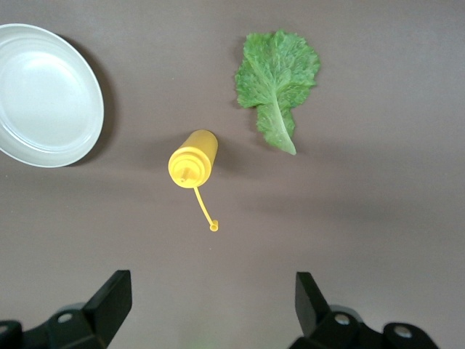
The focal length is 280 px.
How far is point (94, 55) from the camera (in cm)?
40.5
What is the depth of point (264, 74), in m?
0.391
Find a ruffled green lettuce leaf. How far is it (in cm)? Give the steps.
Location: (277, 73)
Edge pixels: (260, 131), (288, 33)
Size in pixels = sqrt((288 - 260)^2 + (131 - 33)^2) = 102 px
True size ≈ 14.0 cm
Distance = focal length * true size / size in pixels = 280 * 14.0 / 102 = 38.4 cm
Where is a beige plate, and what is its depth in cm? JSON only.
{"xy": [48, 94], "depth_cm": 41.7}
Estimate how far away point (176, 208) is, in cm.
48.0
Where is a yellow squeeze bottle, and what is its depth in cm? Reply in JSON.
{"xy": [192, 158], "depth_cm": 30.0}
